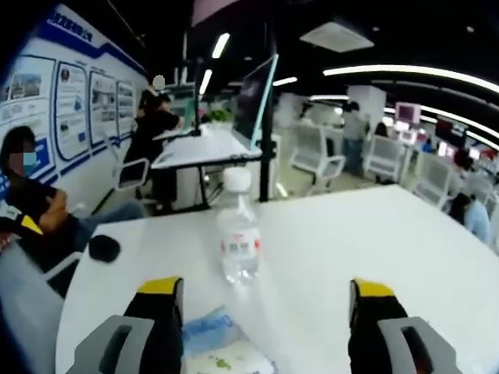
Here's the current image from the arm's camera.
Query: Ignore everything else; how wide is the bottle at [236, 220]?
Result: About 0.050 metres across.
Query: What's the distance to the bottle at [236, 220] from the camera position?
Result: The camera is 0.218 metres from the bottle at [236, 220].
